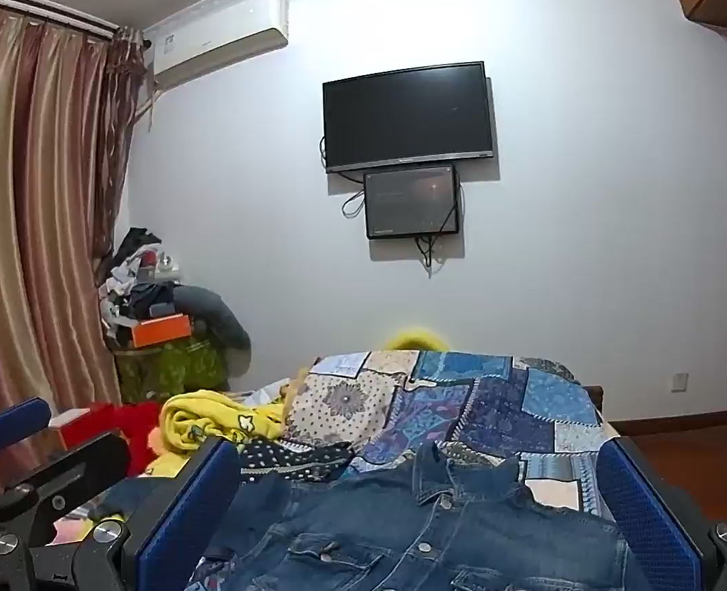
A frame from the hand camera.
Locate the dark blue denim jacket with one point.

(415,588)

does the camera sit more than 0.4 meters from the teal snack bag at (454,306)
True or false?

not in the image

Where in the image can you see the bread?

not in frame

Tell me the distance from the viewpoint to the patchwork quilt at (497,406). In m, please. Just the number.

0.86

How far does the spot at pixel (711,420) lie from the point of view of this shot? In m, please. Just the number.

1.45

